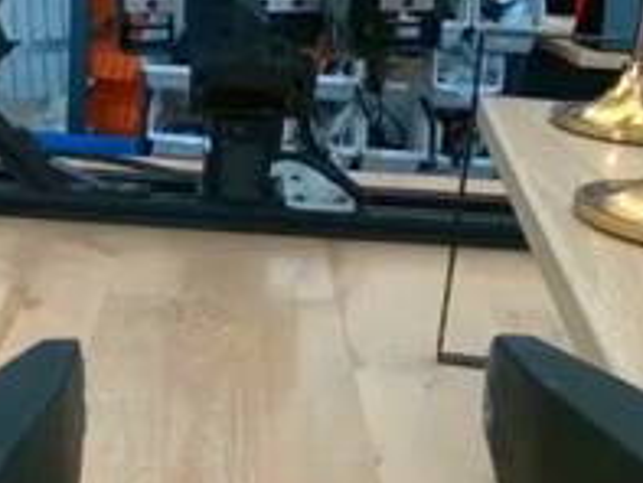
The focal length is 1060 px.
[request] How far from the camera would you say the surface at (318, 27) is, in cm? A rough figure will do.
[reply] 59 centimetres
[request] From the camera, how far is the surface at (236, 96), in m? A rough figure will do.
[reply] 0.74 metres
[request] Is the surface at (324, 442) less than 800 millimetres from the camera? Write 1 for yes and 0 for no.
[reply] 1
